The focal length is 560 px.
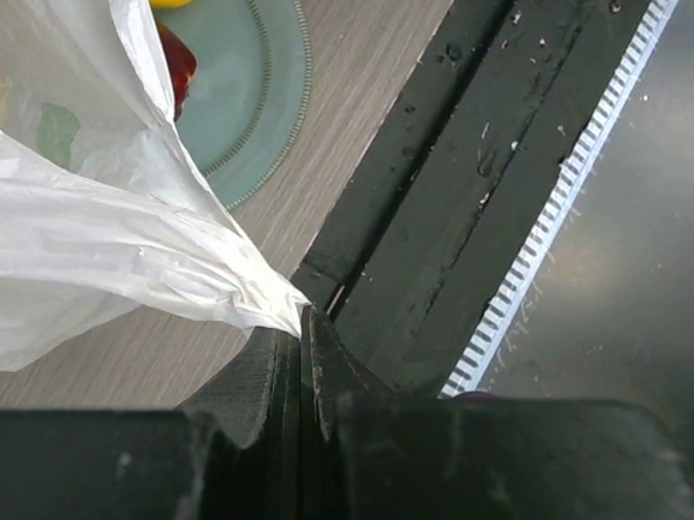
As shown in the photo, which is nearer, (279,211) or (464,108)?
(279,211)

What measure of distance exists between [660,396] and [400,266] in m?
0.27

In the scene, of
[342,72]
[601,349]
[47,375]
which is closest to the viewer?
[47,375]

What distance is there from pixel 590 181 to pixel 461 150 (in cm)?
11.9

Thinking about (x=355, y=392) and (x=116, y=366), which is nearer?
(x=355, y=392)

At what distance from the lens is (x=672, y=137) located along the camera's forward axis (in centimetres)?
48.8

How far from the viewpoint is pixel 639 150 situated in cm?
47.7

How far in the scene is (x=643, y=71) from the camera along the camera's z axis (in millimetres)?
476

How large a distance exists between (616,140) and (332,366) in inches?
17.65

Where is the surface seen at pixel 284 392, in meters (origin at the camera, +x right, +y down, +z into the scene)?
(-0.010, 0.022, 0.093)

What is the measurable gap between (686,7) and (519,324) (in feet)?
1.02

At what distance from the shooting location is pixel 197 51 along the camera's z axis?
0.34 metres

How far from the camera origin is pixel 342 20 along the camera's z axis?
1.271ft

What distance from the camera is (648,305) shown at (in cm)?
48.5

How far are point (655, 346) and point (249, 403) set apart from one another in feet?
1.62

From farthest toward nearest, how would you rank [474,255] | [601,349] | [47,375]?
[601,349] → [474,255] → [47,375]

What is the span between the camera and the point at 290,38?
1.171ft

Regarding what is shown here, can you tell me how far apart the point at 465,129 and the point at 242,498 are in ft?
1.33

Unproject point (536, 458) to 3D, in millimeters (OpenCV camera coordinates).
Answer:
(11, 12, 33)

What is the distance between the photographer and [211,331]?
0.37 m

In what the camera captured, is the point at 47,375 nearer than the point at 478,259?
Yes

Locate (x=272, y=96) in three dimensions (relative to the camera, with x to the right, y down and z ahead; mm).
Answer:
(-49, -106, 357)

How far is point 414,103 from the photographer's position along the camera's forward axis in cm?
42.0
